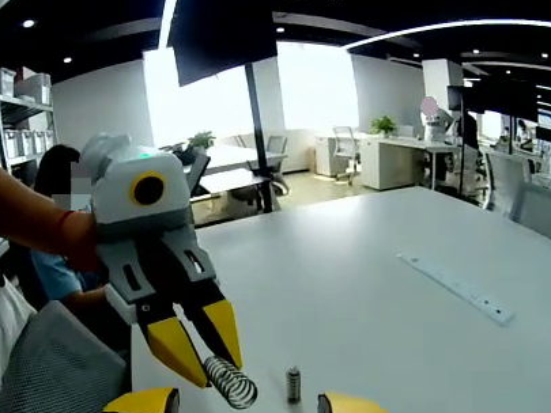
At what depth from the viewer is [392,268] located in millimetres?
565

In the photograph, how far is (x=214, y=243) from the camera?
29.15 inches

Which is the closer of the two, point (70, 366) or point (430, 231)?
point (70, 366)

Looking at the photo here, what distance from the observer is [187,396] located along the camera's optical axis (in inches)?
11.36

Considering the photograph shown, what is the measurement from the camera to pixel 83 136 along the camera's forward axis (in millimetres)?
3599

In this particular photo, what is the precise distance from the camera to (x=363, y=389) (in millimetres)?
291

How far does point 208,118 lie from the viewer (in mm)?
4248

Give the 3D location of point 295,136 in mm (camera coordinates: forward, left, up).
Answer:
(4934, -369, 1222)

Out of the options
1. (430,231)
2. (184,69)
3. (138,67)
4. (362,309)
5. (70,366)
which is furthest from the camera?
(138,67)

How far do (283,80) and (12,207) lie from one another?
491.7 centimetres

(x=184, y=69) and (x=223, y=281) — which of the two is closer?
(x=223, y=281)

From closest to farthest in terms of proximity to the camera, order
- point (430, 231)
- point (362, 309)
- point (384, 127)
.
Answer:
point (362, 309) → point (430, 231) → point (384, 127)

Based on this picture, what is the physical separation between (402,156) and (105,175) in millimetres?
4366

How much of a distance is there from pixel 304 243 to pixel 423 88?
6.566 meters

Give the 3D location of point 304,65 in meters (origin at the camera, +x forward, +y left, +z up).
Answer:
(4.674, -0.557, 2.499)

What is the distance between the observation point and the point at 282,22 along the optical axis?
3.965 metres

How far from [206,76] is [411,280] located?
991mm

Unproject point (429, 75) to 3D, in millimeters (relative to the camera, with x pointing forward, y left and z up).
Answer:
(5083, -3285, 2897)

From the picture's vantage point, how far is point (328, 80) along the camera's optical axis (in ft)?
15.977

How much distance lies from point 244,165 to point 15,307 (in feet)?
7.019

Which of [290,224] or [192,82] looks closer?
[290,224]

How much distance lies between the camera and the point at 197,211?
338.8cm

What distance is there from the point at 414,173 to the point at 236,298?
14.177ft
